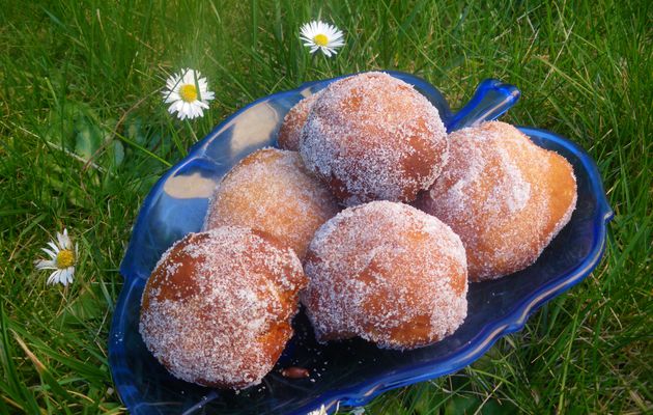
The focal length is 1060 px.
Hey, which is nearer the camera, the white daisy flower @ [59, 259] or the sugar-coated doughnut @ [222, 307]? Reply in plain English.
Looking at the white daisy flower @ [59, 259] and the sugar-coated doughnut @ [222, 307], what sits nearer the lens is the sugar-coated doughnut.
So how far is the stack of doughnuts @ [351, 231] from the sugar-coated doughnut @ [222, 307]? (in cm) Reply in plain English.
The vector from the stack of doughnuts @ [351, 231] to the sugar-coated doughnut @ [222, 307] has a length of 5.4 centimetres.
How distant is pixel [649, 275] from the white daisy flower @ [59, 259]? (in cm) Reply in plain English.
As the crow flies, the white daisy flower @ [59, 259] to pixel [649, 275] is 25.1 centimetres.
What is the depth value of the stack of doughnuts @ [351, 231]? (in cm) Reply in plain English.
The distance between the lens and the stack of doughnuts @ [351, 231] is 37.5 centimetres.
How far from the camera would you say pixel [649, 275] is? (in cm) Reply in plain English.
Relative to the camera, pixel [649, 275] sits at a depth of 43.8 centimetres.
